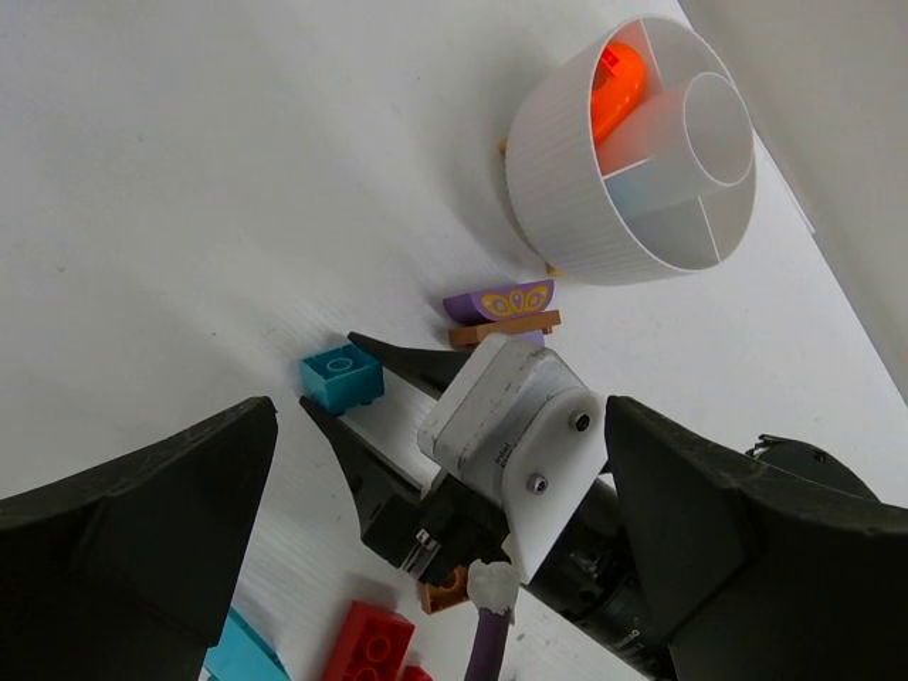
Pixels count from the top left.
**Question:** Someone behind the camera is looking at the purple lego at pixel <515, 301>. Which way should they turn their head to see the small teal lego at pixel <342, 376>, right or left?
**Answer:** left

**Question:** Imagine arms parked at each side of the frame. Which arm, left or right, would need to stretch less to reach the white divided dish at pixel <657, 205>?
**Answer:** right

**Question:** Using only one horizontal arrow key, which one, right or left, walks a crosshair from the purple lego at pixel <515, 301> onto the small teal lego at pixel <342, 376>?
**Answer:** left

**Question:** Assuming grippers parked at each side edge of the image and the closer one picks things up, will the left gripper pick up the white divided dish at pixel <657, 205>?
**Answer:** no

